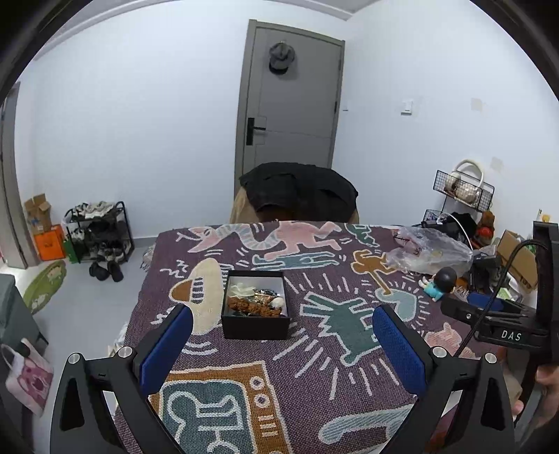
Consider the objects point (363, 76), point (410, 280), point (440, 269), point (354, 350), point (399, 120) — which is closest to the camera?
point (354, 350)

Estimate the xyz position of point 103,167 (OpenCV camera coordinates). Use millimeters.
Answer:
(-1525, -647, 1283)

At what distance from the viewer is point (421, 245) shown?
0.547m

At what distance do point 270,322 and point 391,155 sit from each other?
130.8 cm

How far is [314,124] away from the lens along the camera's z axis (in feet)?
5.494

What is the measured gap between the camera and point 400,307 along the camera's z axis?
16.13 inches

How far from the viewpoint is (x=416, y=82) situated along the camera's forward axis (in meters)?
0.799

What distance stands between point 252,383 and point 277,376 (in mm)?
38

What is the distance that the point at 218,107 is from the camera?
4.593ft

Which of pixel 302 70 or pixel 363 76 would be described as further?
pixel 302 70

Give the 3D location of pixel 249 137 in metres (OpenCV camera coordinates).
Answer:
(-0.261, -0.861, 1.587)

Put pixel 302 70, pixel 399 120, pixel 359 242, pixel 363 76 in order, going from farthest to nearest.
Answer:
pixel 302 70, pixel 363 76, pixel 399 120, pixel 359 242

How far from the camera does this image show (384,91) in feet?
3.508

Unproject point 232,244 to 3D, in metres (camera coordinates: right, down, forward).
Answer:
(-0.134, 0.004, 0.579)

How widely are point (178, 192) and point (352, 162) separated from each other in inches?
57.66

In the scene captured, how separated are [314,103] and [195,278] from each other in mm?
1779

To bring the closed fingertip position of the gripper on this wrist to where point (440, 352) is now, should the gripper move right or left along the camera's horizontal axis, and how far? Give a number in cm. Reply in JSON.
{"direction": "right", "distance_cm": 6.5}

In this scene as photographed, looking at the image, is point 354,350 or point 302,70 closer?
point 354,350

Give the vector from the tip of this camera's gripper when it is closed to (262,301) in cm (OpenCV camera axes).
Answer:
(-3.4, 7.0, 24.7)

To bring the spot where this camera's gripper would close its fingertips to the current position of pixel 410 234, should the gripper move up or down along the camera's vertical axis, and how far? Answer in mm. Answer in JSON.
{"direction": "up", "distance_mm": 61}

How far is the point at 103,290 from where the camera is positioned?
1.218 m

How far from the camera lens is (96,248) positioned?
1.408 meters

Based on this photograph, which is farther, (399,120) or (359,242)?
(399,120)

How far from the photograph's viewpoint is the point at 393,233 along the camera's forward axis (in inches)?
28.37

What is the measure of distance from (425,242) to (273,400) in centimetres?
60.2

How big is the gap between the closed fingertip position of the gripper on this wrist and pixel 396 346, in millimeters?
74

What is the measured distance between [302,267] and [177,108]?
1.609m
